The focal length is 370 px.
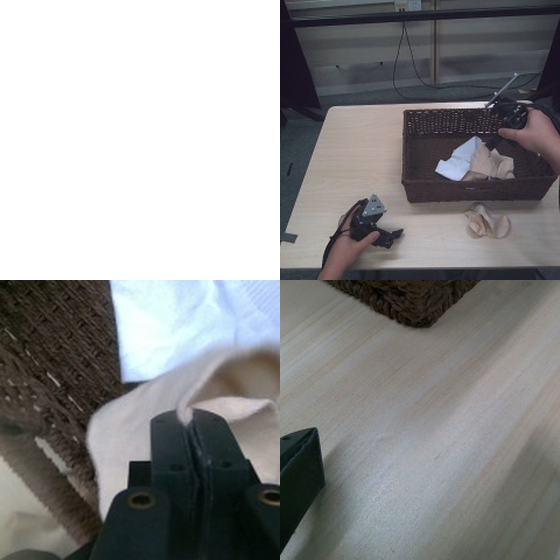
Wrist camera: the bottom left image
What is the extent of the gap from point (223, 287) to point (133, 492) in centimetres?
20.7

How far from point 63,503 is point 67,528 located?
12mm

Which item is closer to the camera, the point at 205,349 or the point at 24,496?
the point at 205,349

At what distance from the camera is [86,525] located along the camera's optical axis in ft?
0.560

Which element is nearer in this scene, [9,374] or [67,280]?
[9,374]

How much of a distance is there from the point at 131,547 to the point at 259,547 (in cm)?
2.4

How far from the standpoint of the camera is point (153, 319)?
0.252 meters

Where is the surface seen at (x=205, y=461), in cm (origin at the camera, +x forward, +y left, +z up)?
(8.4, -1.5, -1.0)

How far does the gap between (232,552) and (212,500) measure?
1.4 centimetres

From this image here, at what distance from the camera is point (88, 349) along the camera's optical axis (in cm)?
27.9

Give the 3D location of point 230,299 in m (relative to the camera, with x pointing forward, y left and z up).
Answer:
(0.241, -0.061, 0.081)

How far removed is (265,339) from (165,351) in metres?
0.065

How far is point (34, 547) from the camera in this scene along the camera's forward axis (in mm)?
288

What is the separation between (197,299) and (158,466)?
0.194 meters

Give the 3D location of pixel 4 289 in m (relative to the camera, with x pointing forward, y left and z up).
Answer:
(0.294, 0.109, 0.105)

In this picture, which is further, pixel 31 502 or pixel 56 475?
pixel 31 502

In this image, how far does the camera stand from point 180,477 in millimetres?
81

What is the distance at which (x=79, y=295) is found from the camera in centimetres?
28.2

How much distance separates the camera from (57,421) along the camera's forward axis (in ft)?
0.747

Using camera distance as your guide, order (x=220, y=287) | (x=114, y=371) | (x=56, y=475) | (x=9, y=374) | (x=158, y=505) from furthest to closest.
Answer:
1. (x=114, y=371)
2. (x=220, y=287)
3. (x=9, y=374)
4. (x=56, y=475)
5. (x=158, y=505)

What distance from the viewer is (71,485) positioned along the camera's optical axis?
0.187m

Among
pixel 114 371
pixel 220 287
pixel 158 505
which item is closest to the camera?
pixel 158 505

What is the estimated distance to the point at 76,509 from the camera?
0.573ft
